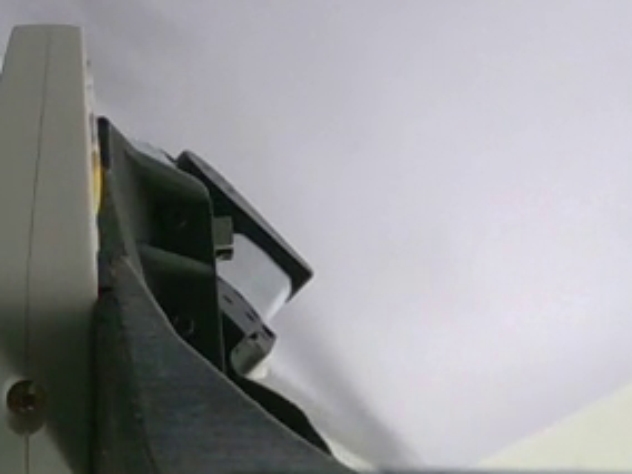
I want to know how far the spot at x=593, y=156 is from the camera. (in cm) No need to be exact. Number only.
87
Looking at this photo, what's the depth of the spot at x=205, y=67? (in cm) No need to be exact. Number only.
83
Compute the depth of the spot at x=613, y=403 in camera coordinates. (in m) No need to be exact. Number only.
1.03
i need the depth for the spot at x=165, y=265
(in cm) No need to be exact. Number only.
25
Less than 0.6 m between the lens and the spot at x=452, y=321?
No.
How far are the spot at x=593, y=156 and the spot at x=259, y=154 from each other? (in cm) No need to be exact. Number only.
27
